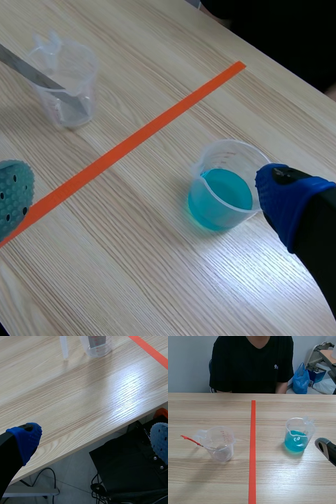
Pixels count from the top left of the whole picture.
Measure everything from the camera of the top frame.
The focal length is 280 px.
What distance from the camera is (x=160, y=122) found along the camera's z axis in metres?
0.43

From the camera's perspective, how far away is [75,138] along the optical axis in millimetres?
399

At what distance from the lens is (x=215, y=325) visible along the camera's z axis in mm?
306

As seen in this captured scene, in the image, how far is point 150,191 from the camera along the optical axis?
37.3 centimetres

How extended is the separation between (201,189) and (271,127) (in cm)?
22.7

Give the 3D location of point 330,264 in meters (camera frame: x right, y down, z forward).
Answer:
(0.046, 0.027, 0.076)

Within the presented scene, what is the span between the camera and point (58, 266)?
1.027 ft

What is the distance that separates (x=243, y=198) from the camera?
13.90 inches

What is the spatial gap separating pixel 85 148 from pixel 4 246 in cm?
15.9

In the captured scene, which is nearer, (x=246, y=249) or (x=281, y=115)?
(x=246, y=249)

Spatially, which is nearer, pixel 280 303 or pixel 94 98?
pixel 280 303

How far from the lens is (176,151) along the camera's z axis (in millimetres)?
412

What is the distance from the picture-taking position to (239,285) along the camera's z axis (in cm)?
33.0

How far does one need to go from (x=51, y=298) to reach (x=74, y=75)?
30.3cm

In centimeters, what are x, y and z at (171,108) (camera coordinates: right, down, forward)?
(0.6, -9.8, 45.1)

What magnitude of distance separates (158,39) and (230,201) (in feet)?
1.17

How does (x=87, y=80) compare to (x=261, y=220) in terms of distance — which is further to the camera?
(x=261, y=220)

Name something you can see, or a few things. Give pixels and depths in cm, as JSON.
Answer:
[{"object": "blade", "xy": [26, 66], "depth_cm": 33.9}]
